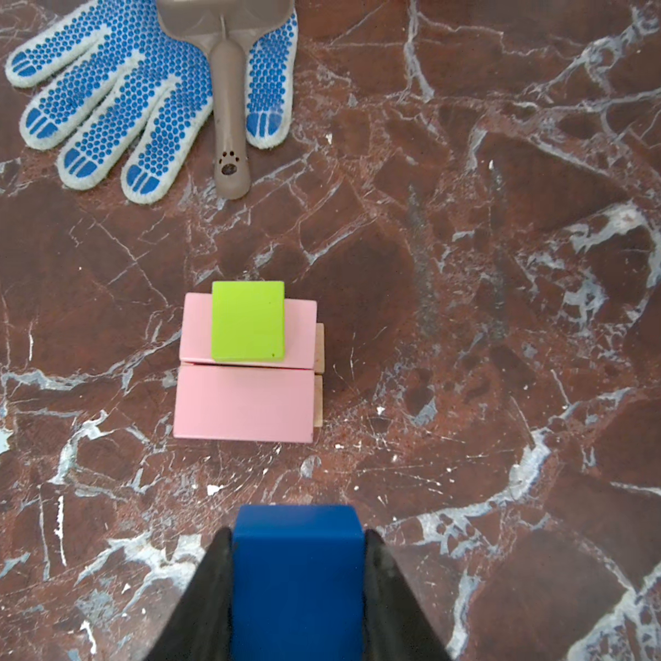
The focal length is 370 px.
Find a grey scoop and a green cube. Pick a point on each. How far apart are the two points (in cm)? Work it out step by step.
Grey scoop: pixel (229, 86), depth ~ 22.5 cm
Green cube: pixel (247, 320), depth ~ 15.3 cm
Gap across the image ~ 13.6 cm
Depth gap = 22.5 - 15.3 = 7.2 cm
Total distance = sqrt(gap across the image**2 + depth gap**2) = sqrt(13.6**2 + 7.2**2) = 15.4 cm
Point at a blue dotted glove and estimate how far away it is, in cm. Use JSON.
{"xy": [144, 98], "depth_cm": 22.7}
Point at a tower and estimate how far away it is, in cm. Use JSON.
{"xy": [247, 366], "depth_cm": 16.6}
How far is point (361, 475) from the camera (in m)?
0.201
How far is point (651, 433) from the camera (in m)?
0.210
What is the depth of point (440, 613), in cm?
19.2
